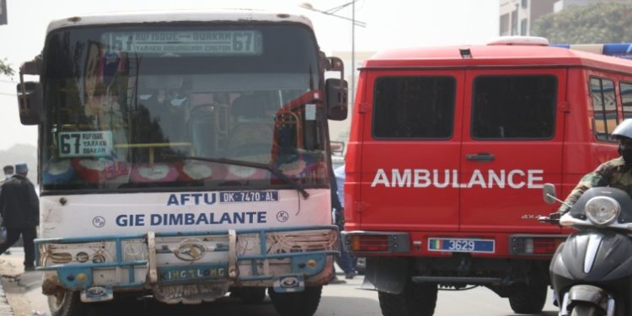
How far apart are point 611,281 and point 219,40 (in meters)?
4.94

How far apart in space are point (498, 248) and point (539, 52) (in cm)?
164

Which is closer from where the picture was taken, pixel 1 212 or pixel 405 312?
pixel 405 312

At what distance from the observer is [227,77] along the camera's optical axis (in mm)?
11023

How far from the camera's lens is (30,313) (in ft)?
46.8

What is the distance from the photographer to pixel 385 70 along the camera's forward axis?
10.7m

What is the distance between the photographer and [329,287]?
1719cm

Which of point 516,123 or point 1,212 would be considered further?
point 1,212

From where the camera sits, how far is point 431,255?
10.6 m

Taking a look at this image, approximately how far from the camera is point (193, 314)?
13977 millimetres

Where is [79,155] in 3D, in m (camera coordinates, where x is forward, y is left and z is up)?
(10.96, 2.00, 0.02)

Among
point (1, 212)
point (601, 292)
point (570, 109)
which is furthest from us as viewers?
point (1, 212)

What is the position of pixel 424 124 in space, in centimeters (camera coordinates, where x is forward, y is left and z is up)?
(1073, -90, 28)

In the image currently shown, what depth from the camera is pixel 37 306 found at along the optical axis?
15281 millimetres

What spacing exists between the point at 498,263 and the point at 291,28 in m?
2.65

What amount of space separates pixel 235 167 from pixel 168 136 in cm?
63

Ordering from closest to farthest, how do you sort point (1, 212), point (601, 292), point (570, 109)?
point (601, 292) < point (570, 109) < point (1, 212)

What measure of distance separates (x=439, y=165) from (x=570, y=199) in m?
2.76

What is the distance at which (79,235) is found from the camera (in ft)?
35.5

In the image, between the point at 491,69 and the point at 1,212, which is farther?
the point at 1,212

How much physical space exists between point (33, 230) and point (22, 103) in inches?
429

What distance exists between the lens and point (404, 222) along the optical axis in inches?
420

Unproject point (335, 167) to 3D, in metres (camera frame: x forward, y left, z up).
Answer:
(24.28, -0.37, -0.17)
